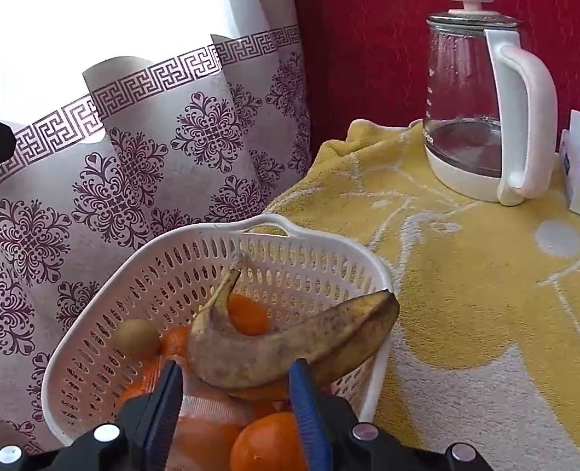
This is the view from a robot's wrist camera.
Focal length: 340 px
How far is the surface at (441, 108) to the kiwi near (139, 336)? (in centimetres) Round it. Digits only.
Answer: 34
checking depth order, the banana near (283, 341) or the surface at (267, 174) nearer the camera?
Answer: banana near (283, 341)
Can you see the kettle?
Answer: Yes.
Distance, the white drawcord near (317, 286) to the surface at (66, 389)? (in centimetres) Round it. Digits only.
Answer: Not visible.
